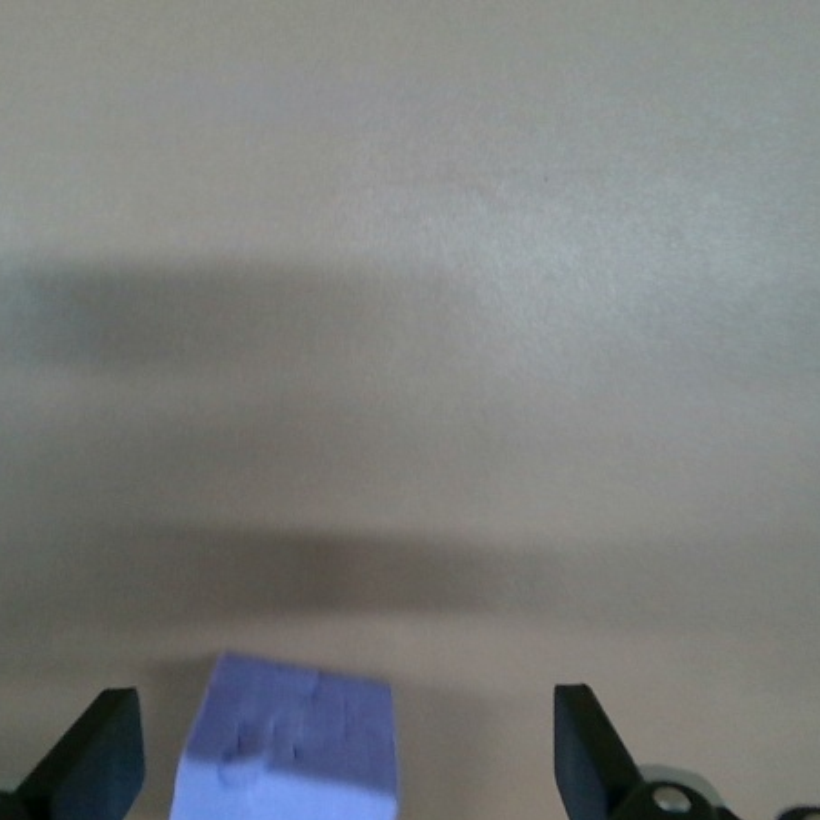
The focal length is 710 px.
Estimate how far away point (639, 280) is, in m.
0.222
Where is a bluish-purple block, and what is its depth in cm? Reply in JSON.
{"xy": [286, 782], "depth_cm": 19.5}
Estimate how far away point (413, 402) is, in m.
0.229
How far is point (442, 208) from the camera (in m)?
0.216
